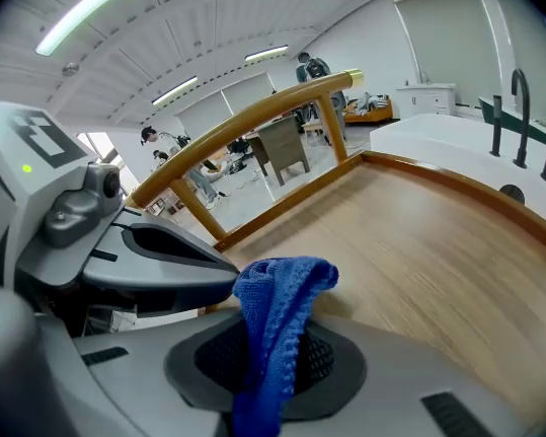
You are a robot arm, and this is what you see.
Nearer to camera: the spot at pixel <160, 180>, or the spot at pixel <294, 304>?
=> Looks like the spot at pixel <294, 304>.
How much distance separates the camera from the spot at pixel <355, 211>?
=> Roughly 155 mm.
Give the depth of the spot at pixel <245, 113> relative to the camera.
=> It's about 168 mm away.
